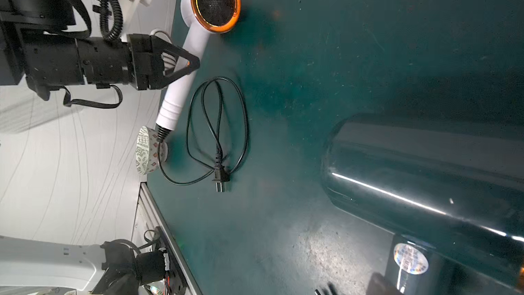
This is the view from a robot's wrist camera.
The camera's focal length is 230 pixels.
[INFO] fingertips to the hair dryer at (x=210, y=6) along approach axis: 15.3 in
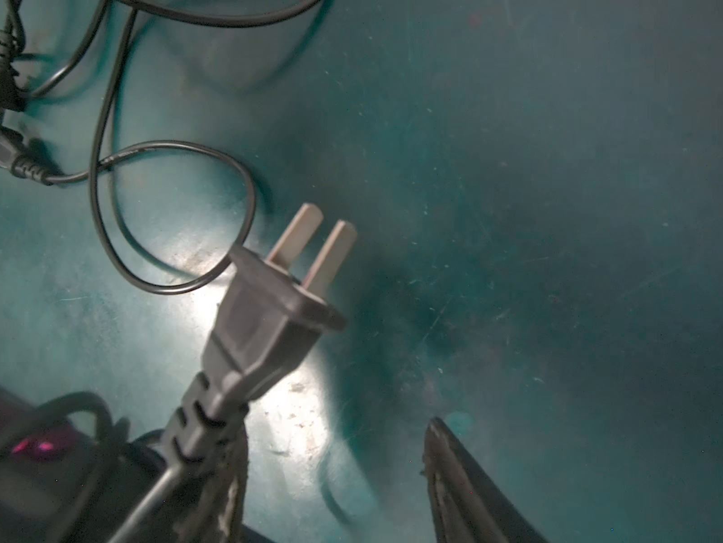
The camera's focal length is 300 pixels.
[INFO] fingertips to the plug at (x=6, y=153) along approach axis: 6.3 in
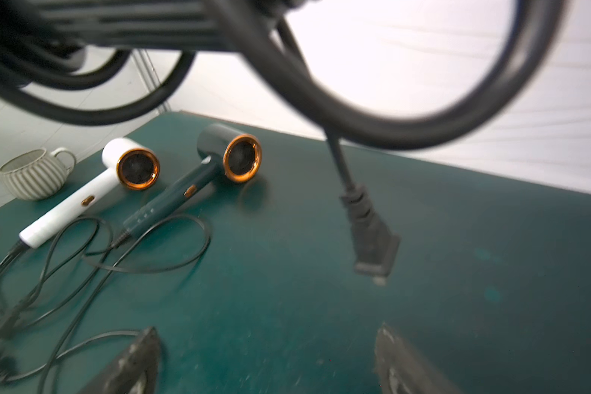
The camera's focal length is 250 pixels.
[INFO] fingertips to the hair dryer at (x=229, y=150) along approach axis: 13.3 in
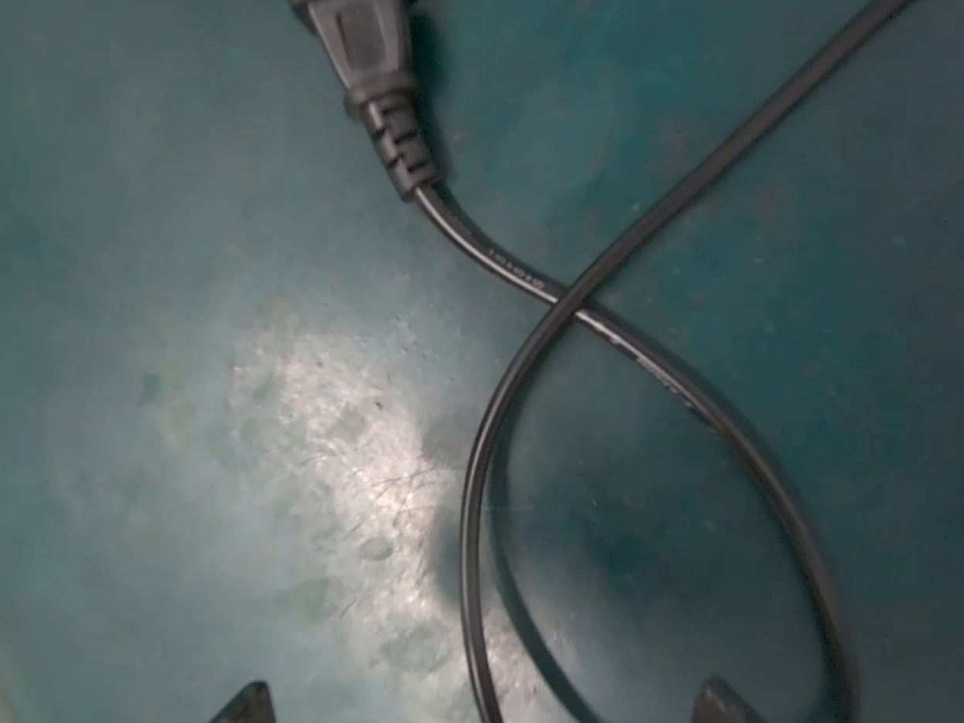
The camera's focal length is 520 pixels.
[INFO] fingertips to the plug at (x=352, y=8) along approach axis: 3.3 in
